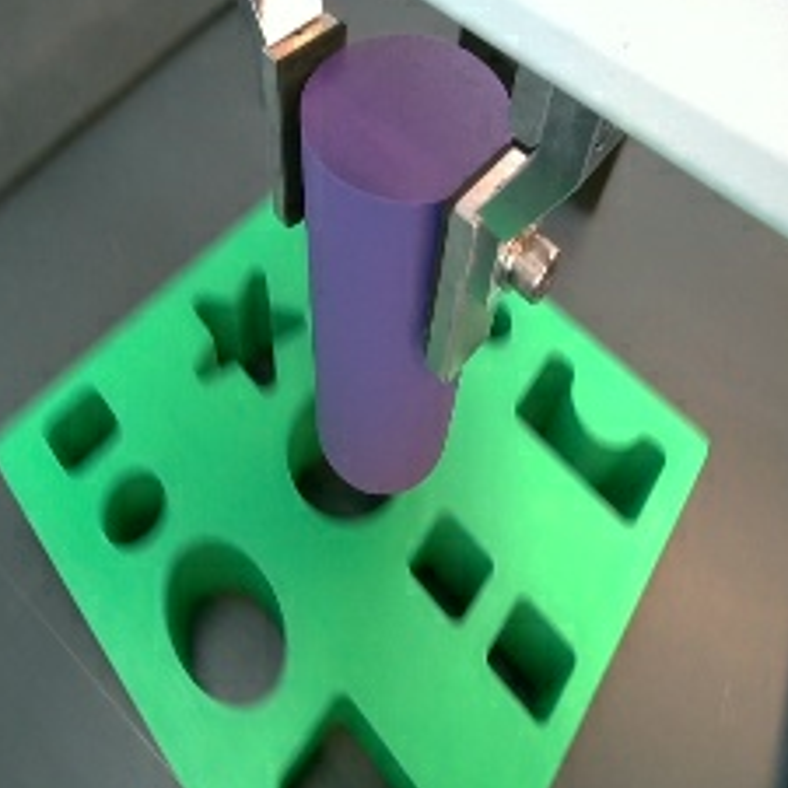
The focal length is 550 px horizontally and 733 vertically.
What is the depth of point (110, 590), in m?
0.212
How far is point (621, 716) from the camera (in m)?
0.245
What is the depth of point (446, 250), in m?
0.120
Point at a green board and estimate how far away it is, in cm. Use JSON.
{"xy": [464, 628], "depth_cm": 21.1}
